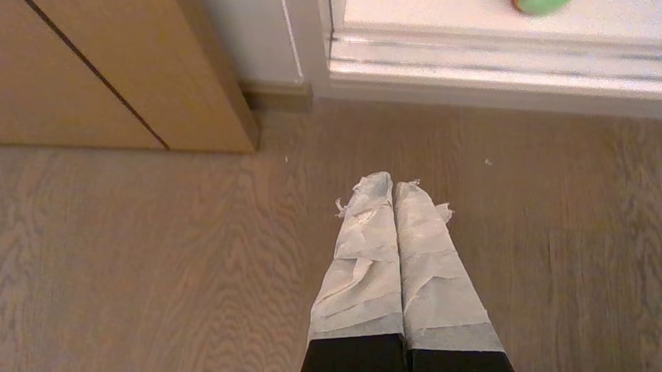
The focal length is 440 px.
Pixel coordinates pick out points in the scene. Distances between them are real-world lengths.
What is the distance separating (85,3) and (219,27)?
0.680ft

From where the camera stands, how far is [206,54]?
1.714 feet

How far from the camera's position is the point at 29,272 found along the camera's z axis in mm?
734

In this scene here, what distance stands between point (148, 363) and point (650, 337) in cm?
76.5

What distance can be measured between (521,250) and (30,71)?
745 millimetres

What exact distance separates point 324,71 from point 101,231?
465 millimetres

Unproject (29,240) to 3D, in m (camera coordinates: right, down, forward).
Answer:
(-0.513, 0.093, 0.755)

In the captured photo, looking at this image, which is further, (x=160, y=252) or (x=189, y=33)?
(x=160, y=252)

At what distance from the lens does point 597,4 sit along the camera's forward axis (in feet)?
2.470

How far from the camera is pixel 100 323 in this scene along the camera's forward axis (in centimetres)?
69.2

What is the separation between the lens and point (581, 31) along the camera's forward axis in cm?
73.6

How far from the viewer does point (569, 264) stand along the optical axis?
671 millimetres

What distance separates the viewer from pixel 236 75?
2.438ft

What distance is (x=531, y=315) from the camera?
0.647 metres

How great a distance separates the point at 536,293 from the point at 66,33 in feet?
2.357

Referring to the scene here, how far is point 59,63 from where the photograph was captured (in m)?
0.559

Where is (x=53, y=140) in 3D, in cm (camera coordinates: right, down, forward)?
(-48.1, -7.8, 77.6)

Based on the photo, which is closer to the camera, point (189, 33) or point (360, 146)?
point (189, 33)

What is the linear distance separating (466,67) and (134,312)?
0.676 meters

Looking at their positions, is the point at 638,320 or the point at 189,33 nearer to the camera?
the point at 189,33

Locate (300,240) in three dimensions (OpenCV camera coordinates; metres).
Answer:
(-0.050, 0.089, 0.716)
